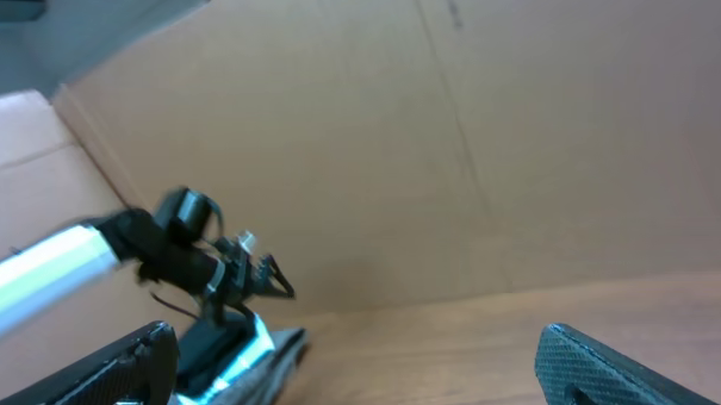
Q: the spot at pixel (625, 179) or the spot at pixel (50, 224) nearer to camera
A: The spot at pixel (625, 179) is closest.
Q: Quick one: depth of the spot at pixel (238, 205)?
A: 939 millimeters or so.
Q: What distance is the spot at pixel (262, 87) from the camera at?
A: 776 millimeters from the camera.
Q: Determine whether the spot at pixel (493, 268) is located at a distance greater than 1300 millimeters from the camera. (Y/N)
A: N
Q: distance camera the spot at pixel (455, 156)
A: About 721 millimeters from the camera.
